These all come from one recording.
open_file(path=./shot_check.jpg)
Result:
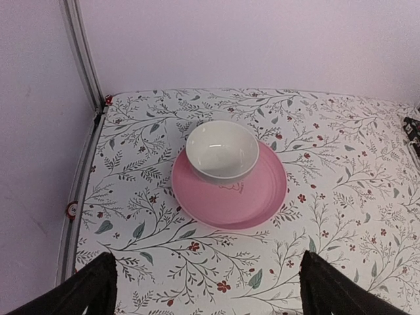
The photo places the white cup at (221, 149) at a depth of 40 centimeters.
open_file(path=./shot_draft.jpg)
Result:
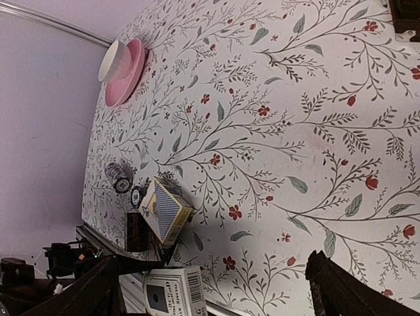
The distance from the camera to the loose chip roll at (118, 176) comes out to 41 centimeters.
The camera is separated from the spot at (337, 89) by 19 centimeters.
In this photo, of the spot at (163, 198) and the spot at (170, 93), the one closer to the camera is the spot at (163, 198).
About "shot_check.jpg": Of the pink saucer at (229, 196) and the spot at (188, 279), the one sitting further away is the pink saucer at (229, 196).
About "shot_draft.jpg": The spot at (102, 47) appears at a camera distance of 78 centimeters.
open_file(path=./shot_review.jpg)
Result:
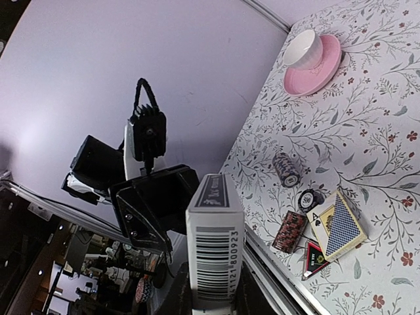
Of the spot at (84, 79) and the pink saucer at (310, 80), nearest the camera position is the pink saucer at (310, 80).
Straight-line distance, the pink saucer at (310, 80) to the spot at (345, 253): 41 centimeters.
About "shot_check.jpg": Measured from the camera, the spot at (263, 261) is 31 centimeters away.
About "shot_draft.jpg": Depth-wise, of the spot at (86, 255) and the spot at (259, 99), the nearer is the spot at (259, 99).
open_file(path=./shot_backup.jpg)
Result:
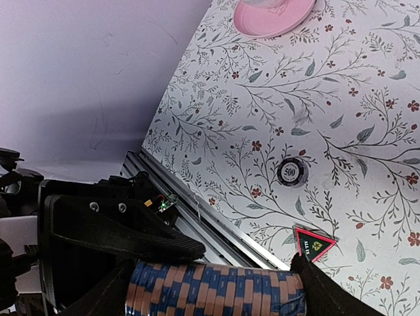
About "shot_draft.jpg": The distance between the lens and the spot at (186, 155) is 33 centimeters.
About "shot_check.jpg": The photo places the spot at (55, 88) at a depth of 35 centimeters.
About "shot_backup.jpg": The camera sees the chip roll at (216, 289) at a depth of 7 centimeters.
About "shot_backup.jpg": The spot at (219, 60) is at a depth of 48 centimeters.
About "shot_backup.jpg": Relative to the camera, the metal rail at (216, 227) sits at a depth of 38 centimeters.
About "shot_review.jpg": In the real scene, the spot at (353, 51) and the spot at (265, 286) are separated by 53 centimeters, point to point.
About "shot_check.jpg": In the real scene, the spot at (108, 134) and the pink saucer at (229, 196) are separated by 29 centimeters, point to point.
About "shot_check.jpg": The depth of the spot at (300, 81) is 56 centimeters.
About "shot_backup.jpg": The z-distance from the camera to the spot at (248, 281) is 8 centimeters.
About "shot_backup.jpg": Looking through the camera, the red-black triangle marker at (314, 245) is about 26 centimeters away.
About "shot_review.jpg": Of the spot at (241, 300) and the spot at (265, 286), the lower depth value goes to the spot at (241, 300).
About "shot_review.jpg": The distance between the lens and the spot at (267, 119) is 63 centimeters.
